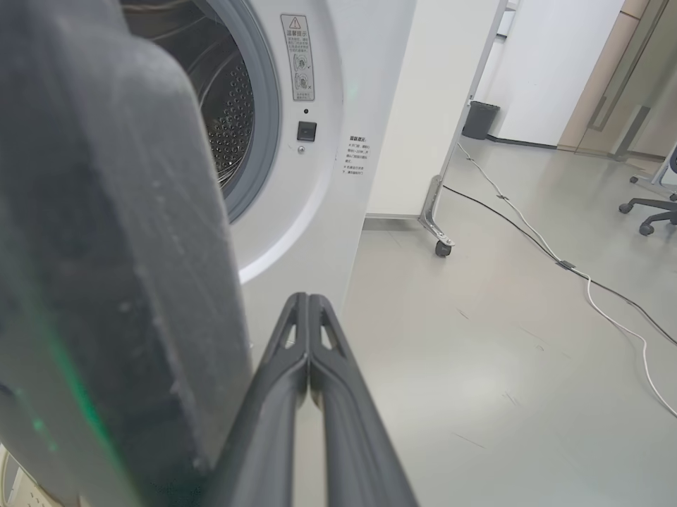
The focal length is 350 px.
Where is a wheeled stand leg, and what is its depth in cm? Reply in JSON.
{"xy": [427, 215], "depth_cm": 128.9}
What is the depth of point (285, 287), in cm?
50.3
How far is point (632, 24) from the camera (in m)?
2.588
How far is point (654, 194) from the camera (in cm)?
259.9
